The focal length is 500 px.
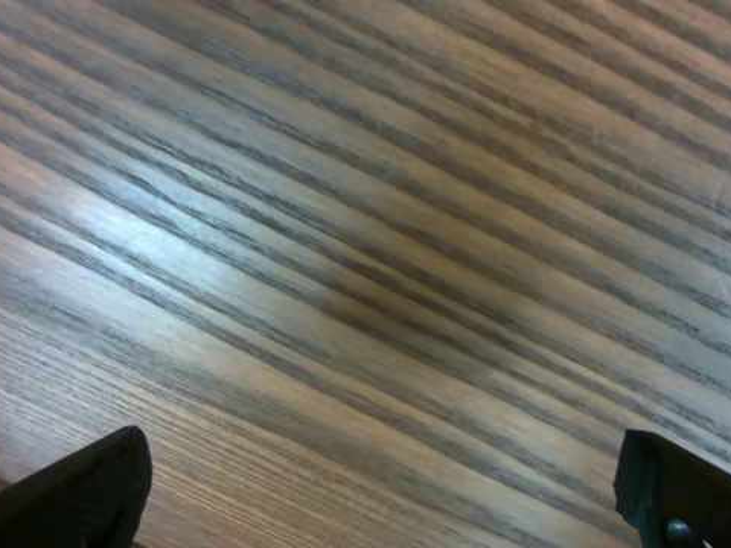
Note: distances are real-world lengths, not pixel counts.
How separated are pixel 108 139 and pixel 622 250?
4.89 inches

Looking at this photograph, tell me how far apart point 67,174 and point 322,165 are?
0.068 m

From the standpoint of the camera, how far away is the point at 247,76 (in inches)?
4.37

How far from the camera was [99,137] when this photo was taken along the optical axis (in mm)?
124

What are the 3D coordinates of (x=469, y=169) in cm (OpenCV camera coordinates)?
(2.3, -2.3, 10.8)

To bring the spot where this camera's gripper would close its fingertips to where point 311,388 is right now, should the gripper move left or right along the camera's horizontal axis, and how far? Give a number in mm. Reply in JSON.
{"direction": "left", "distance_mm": 20}

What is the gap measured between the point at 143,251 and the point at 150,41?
0.052 metres

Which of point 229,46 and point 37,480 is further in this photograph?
point 229,46

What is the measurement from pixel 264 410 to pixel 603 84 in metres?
0.119

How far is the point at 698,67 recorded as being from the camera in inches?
3.60

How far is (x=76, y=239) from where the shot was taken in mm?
137

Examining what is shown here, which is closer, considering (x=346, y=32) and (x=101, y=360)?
(x=346, y=32)

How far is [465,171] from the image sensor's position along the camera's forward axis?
108 mm

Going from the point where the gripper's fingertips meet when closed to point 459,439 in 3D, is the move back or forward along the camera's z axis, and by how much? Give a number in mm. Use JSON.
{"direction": "forward", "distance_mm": 39}

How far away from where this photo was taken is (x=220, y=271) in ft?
0.429

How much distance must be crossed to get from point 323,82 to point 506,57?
1.53 inches

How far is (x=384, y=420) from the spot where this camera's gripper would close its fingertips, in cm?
4.3

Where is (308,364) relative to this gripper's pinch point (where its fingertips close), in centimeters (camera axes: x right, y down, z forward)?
(-2.0, -1.0, 4.1)

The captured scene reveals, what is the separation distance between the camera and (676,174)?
99 mm

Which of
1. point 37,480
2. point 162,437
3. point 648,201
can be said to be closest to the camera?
point 37,480

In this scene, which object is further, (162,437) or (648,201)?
(162,437)

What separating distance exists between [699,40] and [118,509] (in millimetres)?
135

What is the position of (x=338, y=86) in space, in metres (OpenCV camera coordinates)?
(-0.006, -0.041, 0.107)

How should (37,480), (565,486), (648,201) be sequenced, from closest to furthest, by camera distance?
(37,480)
(648,201)
(565,486)

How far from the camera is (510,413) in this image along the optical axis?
128 mm

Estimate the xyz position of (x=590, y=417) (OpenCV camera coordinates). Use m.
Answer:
(0.058, 0.037, 0.123)

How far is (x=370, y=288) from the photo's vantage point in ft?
0.405
